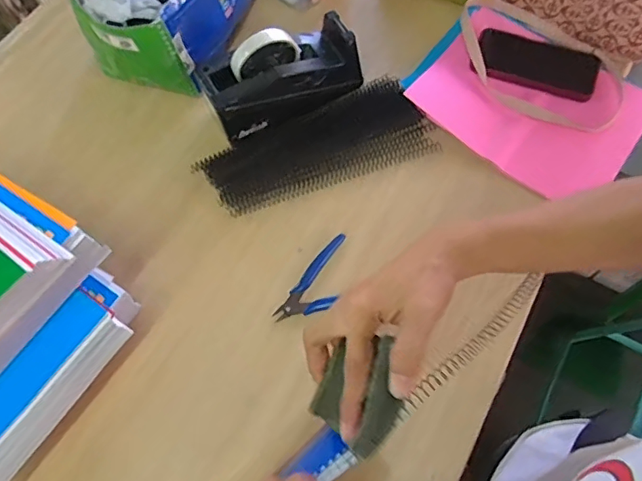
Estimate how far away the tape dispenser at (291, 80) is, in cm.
67.1
